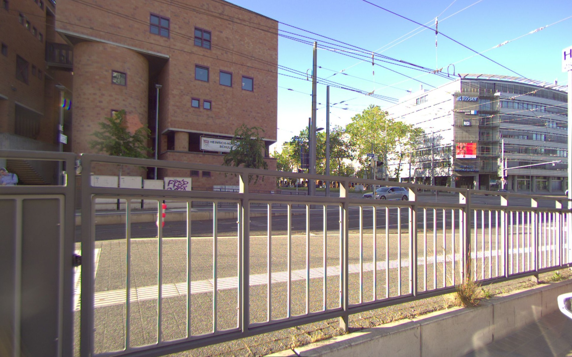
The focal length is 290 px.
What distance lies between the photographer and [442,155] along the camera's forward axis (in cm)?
6855

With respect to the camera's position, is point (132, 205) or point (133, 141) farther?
point (133, 141)

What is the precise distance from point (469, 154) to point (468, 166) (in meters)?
2.56

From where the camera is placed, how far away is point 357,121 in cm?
7252

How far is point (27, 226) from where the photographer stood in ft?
28.1

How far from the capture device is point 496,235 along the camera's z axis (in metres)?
7.62

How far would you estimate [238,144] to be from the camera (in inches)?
1027

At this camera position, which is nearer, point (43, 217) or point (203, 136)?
point (43, 217)

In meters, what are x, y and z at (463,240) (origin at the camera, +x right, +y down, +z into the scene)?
(3.60, 1.18, 6.03)

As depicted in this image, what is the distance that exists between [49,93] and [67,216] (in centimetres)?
3393

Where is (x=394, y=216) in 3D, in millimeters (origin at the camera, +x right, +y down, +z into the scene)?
(4509, 1466, 12404)

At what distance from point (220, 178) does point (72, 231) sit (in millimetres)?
23085

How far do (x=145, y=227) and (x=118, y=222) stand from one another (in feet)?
5.80

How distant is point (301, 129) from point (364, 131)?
1512 centimetres

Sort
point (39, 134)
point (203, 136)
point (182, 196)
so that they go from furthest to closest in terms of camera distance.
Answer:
point (39, 134)
point (203, 136)
point (182, 196)

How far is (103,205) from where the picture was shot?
11.9 m

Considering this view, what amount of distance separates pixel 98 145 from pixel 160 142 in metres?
9.58

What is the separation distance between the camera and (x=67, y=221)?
909cm

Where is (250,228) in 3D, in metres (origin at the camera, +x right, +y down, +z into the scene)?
(-1.12, 1.38, 8.72)

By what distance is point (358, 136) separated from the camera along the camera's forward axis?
68.9 meters

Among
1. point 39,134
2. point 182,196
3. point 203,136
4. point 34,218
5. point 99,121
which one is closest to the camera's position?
point 34,218

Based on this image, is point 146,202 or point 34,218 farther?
point 146,202

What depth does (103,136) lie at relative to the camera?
801 inches
